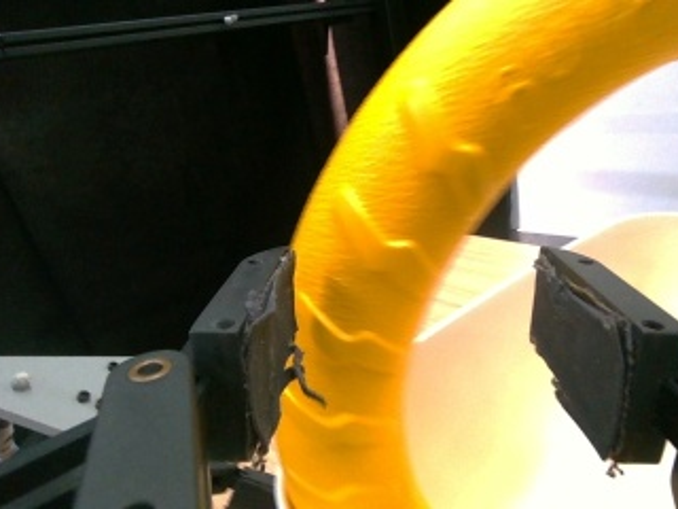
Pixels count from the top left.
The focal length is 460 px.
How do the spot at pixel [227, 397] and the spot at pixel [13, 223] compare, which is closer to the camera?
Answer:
The spot at pixel [227, 397] is closer to the camera.
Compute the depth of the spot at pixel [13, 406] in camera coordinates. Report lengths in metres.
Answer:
About 0.167 metres.
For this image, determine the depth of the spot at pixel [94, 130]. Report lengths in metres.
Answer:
1.011 metres or so.
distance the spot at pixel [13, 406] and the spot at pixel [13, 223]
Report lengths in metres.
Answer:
roughly 0.963 metres
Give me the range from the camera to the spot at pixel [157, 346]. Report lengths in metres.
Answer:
1.192 metres.
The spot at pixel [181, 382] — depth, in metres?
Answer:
It's about 0.065 metres away.
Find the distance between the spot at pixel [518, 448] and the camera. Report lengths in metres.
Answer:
0.241 metres or so.
